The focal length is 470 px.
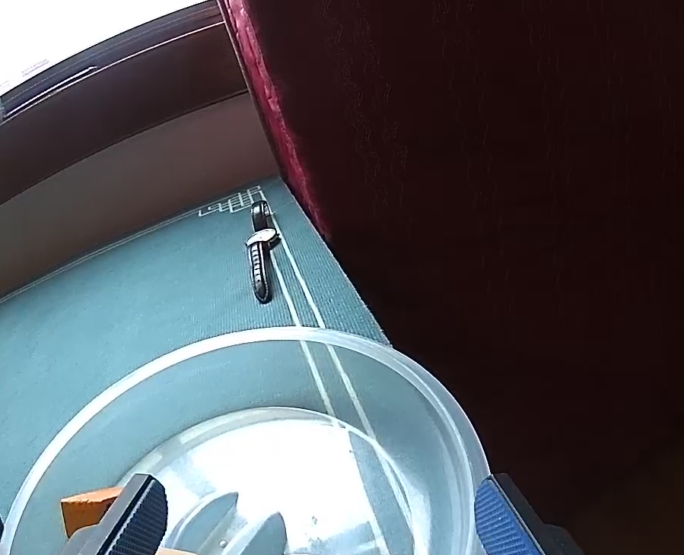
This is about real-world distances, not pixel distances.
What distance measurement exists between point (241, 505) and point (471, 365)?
1.332 feet

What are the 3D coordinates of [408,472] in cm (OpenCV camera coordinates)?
(3.0, 8.5, 19.3)

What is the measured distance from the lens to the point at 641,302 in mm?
587

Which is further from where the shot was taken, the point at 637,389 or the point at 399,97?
the point at 637,389

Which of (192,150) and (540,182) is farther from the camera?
(192,150)

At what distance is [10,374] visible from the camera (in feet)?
1.20

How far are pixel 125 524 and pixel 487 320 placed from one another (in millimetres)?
491

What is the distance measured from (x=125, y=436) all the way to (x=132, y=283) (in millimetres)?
252

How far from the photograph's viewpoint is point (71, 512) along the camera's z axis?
0.18 m

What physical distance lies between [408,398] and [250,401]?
0.10m

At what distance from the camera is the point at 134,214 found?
2.097 feet

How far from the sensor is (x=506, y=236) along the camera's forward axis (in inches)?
19.23

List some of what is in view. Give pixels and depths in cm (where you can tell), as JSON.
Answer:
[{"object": "clear plastic bowl", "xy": [246, 351]}, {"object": "wristwatch", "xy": [261, 257], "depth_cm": 39.0}]

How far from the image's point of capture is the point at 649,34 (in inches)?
17.16

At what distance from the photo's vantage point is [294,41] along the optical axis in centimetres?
37.7

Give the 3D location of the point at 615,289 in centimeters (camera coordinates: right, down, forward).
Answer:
(37.3, 0.3, 56.2)

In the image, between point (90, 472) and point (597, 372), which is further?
point (597, 372)

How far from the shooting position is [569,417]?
0.64 m
